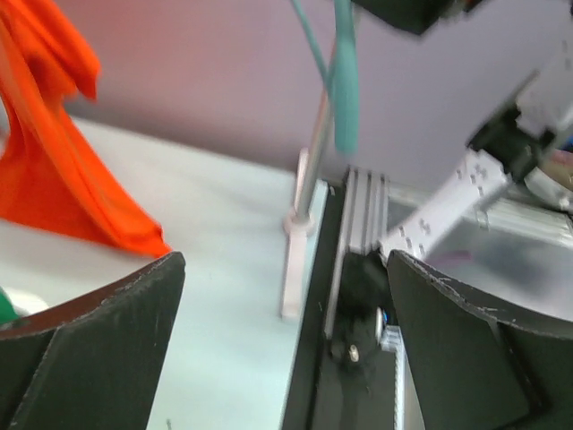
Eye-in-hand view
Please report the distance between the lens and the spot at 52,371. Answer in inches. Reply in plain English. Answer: Somewhere near 2.6 in.
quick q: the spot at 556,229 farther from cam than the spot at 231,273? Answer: yes
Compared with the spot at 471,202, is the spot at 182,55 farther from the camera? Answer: yes
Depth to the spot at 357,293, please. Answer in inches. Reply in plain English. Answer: 18.9 in.
